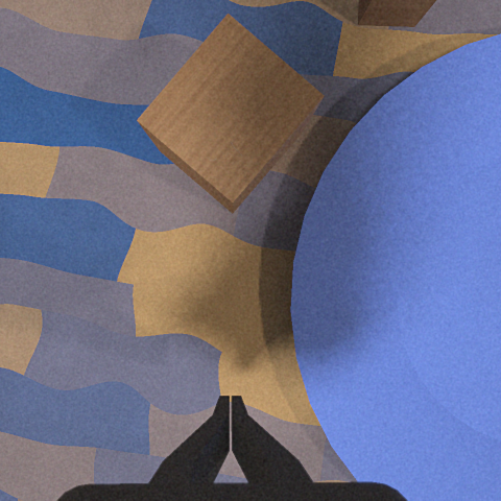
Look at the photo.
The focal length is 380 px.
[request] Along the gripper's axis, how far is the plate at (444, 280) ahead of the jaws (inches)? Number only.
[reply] 1.3
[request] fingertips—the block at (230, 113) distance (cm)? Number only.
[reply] 11.6
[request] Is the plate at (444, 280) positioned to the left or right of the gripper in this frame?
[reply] right
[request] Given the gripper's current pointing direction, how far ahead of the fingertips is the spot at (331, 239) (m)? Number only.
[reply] 0.024
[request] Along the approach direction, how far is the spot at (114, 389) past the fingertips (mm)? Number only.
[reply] 39
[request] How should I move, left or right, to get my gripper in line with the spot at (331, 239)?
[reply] right
